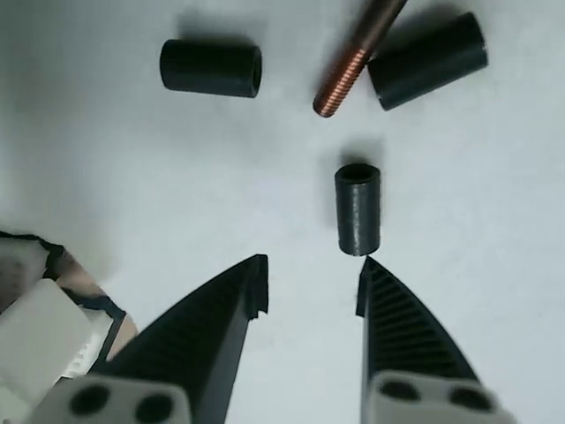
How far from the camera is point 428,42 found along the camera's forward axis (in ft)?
0.415

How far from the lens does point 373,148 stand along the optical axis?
0.518 ft

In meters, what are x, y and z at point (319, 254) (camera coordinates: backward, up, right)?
(-0.188, -0.020, 0.014)

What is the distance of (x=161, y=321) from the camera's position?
0.326 feet

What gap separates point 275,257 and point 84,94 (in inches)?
4.34

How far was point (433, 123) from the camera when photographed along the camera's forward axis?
149 mm

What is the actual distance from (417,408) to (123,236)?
17.3 centimetres

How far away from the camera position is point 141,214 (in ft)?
0.640

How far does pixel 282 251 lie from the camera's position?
19.1cm

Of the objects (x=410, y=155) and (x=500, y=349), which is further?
(x=500, y=349)

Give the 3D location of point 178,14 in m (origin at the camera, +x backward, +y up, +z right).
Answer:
(-0.146, 0.072, -0.041)

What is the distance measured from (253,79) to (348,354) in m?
0.154

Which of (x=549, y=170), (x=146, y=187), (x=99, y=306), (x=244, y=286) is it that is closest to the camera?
(x=244, y=286)

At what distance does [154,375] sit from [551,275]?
16.6cm

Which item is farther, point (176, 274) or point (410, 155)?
point (176, 274)

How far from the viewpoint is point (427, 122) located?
14.9 cm

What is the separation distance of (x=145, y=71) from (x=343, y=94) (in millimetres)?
80

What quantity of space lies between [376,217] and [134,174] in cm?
11.1

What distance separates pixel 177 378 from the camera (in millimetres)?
81

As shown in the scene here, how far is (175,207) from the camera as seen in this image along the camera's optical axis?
189mm

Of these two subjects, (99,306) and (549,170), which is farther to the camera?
(99,306)

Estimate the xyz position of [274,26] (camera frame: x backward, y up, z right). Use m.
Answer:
(-0.142, 0.066, -0.006)

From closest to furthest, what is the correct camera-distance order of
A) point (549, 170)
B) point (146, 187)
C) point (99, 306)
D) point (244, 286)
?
point (244, 286) → point (549, 170) → point (146, 187) → point (99, 306)
